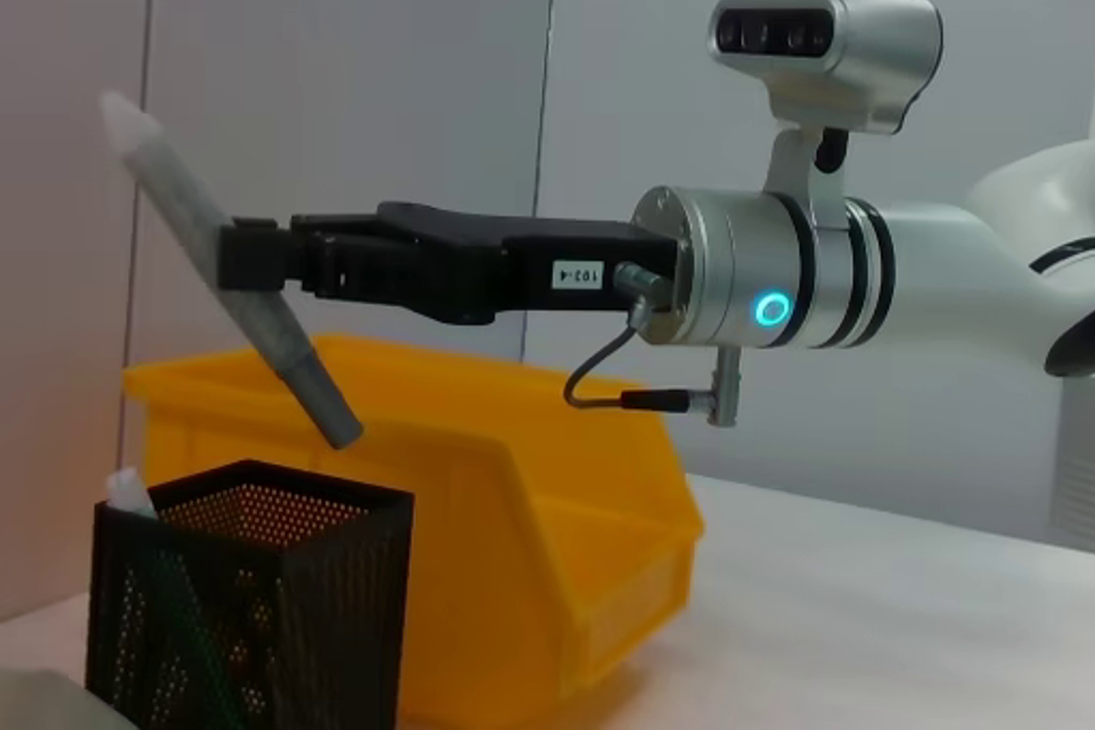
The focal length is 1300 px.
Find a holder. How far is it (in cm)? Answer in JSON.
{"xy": [253, 602], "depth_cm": 38.7}
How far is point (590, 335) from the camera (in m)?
1.01
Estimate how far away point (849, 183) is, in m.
0.95
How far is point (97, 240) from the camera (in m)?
0.61
